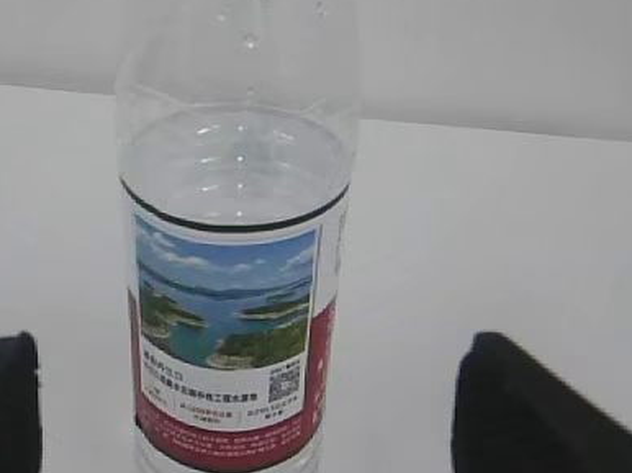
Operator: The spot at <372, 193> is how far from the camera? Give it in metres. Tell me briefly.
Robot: Somewhere near 0.448 m.
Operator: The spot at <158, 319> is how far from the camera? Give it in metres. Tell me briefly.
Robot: Somewhere near 0.217 m.
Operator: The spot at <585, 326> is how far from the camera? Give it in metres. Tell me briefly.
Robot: Somewhere near 0.372 m.
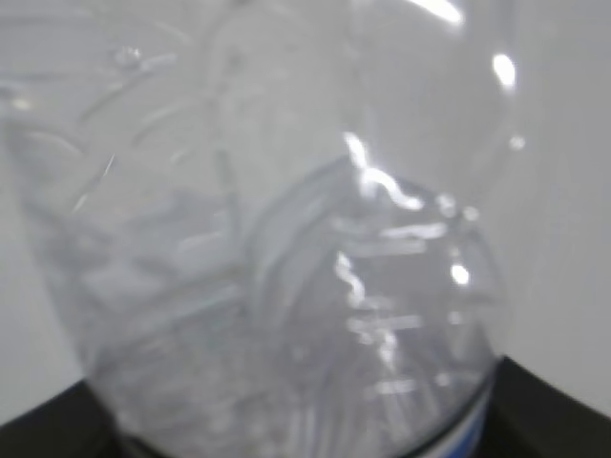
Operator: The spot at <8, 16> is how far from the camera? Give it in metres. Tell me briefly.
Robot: Somewhere near 0.292 m.
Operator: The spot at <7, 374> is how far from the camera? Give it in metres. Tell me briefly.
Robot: Somewhere near 0.270 m.
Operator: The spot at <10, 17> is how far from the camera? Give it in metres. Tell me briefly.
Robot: Somewhere near 0.293 m.
